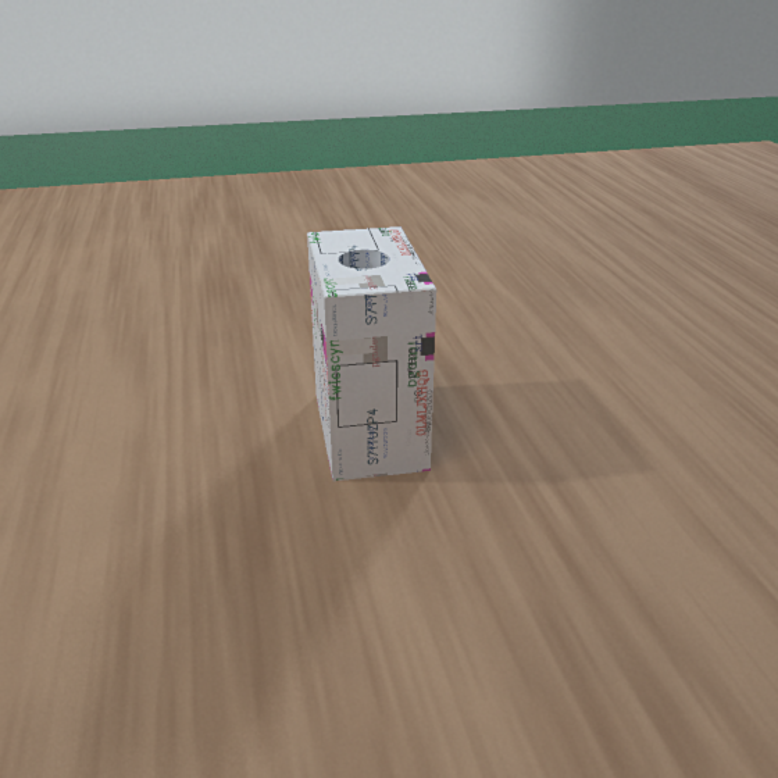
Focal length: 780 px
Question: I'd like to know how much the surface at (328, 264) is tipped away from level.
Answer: 0°

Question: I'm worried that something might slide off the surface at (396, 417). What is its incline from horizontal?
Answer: 90°

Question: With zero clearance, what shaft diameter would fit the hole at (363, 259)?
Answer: 2.0 centimeters

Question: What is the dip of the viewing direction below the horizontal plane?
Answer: 31°

